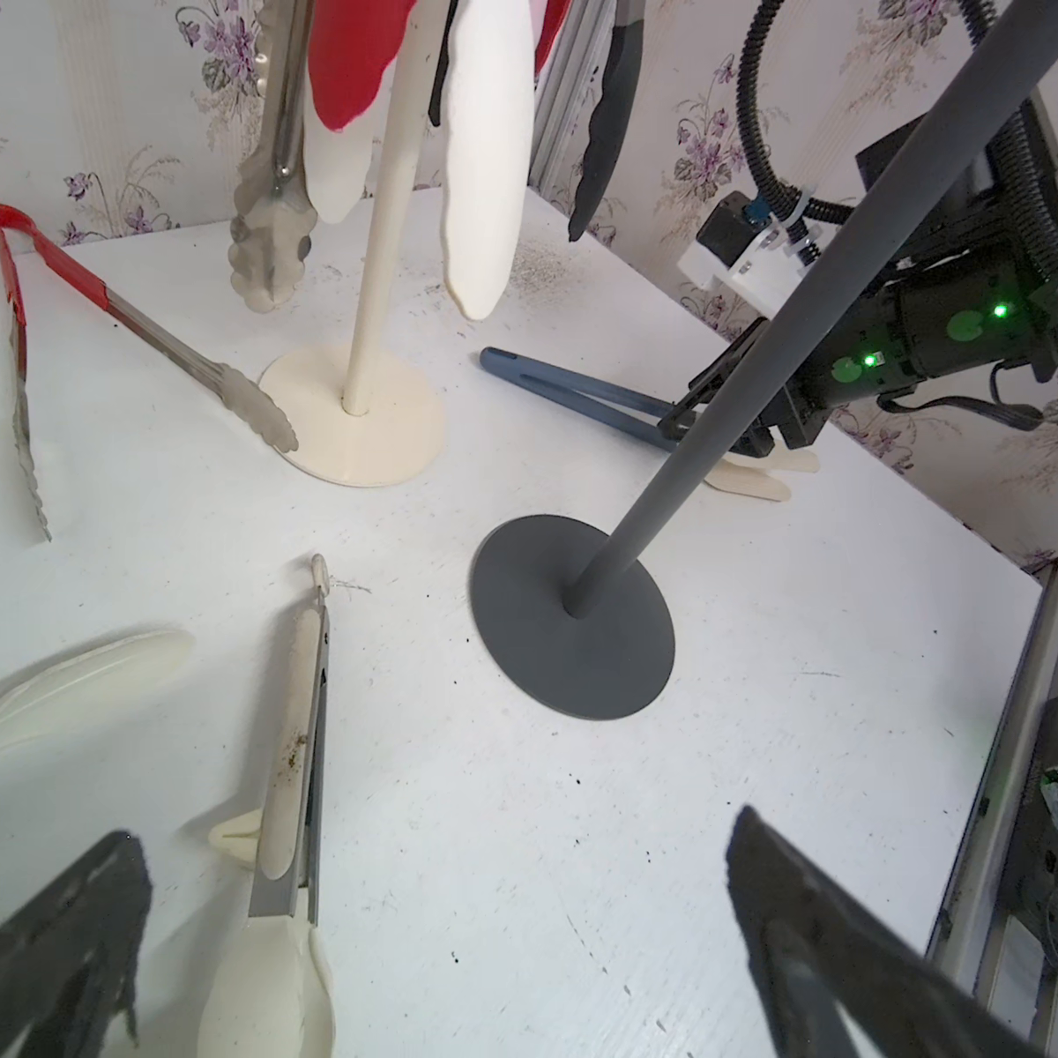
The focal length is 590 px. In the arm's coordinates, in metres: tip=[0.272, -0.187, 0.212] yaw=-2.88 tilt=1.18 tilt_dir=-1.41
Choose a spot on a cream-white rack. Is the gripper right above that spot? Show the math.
Cream-white rack: at (382, 274)
Going straight down, the gripper lands at: (331, 980)
Error right in the picture ≈ -0.016 m, after correcting for the viewing angle (in raw pixels, the point is right of the landing spot)
Error up in the picture ≈ 0.305 m
Picture right, in the arm's axes = (cos(yaw), sin(yaw)) = (cos(-2.88), sin(-2.88)) = (-0.966, -0.259)
Picture up, in the arm's axes = (-sin(yaw), cos(yaw)) = (0.259, -0.966)
Move = error right * picture right + error up * picture up = -0.016 * (-0.966, -0.259) + 0.305 * (0.259, -0.966) = (0.094, -0.290) m
Goal = tip + move = (0.272, -0.187) + (0.094, -0.290) = (0.366, -0.477) m
Length of the move = sqrt(0.094^2 + (-0.290)^2) = 0.305 m
Lined up (within 0.02 m)? 0.305 >= 0.02, so no
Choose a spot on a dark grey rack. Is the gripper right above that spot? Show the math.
Dark grey rack: at (692, 458)
Going straight down, the gripper lands at: (331, 980)
Error right in the picture ≈ 0.132 m
Error up in the picture ≈ 0.172 m
Picture right, in the arm's axes = (cos(yaw), sin(yaw)) = (cos(-2.88), sin(-2.88)) = (-0.966, -0.259)
Picture up, in the arm's axes = (-sin(yaw), cos(yaw)) = (0.259, -0.966)
Move = error right * picture right + error up * picture up = 0.132 * (-0.966, -0.259) + 0.172 * (0.259, -0.966) = (-0.083, -0.200) m
Goal = tip + move = (0.272, -0.187) + (-0.083, -0.200) = (0.189, -0.387) m
Length of the move = sqrt((-0.083)^2 + (-0.200)^2) = 0.217 m
Lined up (within 0.02 m)? 0.217 >= 0.02, so no
